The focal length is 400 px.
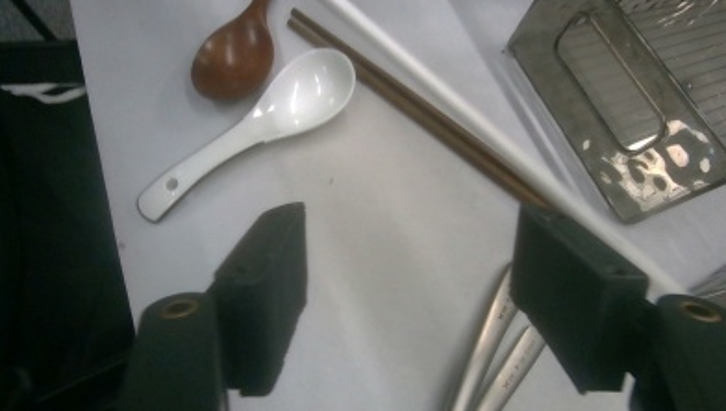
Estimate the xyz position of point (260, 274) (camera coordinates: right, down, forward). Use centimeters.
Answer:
(-1.8, 1.2, 7.0)

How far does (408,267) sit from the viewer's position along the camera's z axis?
212mm

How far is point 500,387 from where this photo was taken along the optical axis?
193 millimetres

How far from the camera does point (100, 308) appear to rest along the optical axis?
22.8cm

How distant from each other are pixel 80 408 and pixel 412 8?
308 mm

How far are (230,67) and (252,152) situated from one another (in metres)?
0.048

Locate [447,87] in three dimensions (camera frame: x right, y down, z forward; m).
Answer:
(0.055, -0.077, 0.262)

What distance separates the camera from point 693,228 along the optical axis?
25.0 centimetres

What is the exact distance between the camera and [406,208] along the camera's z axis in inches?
8.85

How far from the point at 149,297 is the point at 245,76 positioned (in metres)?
0.123

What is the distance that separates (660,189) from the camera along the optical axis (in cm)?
21.1

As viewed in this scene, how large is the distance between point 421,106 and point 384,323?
13.2 cm

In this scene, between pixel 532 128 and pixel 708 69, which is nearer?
pixel 532 128

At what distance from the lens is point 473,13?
0.291 meters

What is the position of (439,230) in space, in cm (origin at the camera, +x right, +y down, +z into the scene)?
(4.3, 1.4, 22.3)

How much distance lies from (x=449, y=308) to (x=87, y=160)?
252mm

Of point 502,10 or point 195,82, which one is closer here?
point 195,82

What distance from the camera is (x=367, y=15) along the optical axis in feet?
0.901

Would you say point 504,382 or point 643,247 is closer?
point 504,382

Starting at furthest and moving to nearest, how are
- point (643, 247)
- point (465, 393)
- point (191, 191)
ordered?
1. point (643, 247)
2. point (191, 191)
3. point (465, 393)

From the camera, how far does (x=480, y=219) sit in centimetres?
22.9

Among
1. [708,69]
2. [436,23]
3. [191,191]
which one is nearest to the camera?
[191,191]

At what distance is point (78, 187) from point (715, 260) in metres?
0.405
